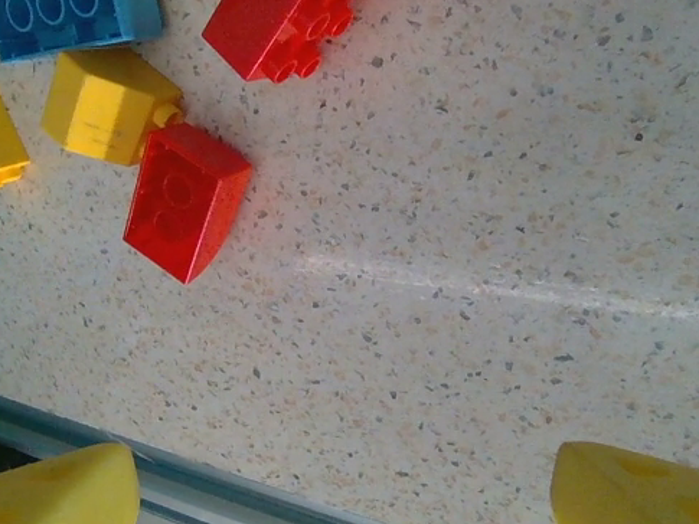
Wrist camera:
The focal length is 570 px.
- Please identify which of pixel (x=369, y=88) and the aluminium rail located at (x=304, y=523) is nearest the camera.
- pixel (x=369, y=88)
- Please identify which of pixel (x=232, y=389) and pixel (x=35, y=317) is nearest the camera.
- pixel (x=232, y=389)
- Please identify which of pixel (x=241, y=205) and pixel (x=590, y=238) is nearest the camera.
- pixel (x=590, y=238)
